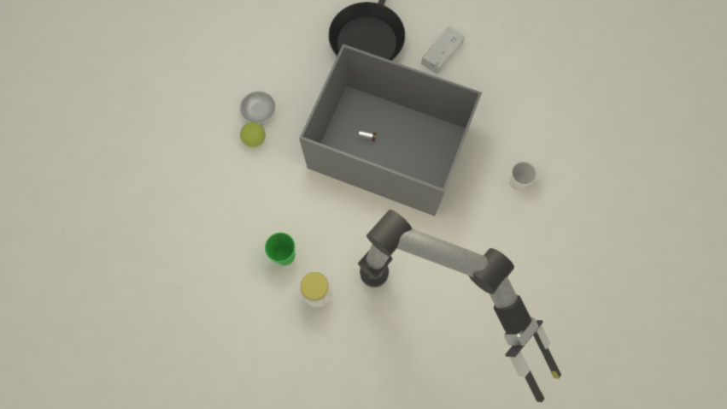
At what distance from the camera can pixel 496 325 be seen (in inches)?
61.57

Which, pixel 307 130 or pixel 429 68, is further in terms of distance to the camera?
pixel 429 68

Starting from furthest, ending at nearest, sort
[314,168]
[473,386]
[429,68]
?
[429,68] → [314,168] → [473,386]

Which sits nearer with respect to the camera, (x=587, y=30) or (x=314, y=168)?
(x=314, y=168)

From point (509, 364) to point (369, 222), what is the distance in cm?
54.2

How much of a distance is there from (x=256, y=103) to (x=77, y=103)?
21.85 inches

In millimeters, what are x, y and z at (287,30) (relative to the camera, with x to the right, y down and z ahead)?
(-244, -557, 1842)

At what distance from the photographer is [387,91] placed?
1.71 m

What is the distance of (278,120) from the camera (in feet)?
5.74

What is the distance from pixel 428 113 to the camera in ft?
5.70

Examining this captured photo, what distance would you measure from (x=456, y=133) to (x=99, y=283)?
3.648ft

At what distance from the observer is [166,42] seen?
1830mm

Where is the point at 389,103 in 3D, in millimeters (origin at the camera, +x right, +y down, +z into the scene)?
(81, -307, 1760)

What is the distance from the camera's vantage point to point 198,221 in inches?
65.12

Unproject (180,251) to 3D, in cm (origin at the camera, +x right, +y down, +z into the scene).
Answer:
(-51.8, 13.4, 162.7)

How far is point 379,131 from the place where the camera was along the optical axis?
5.684 ft

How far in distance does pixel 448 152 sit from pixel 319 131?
38.8cm

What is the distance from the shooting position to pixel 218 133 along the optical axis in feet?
5.70

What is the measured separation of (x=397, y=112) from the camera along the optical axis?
175.1cm

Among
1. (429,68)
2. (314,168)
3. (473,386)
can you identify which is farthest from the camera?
(429,68)

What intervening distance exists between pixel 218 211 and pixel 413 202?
564 millimetres

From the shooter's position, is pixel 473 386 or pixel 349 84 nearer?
pixel 473 386

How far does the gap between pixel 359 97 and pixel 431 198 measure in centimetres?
44.1
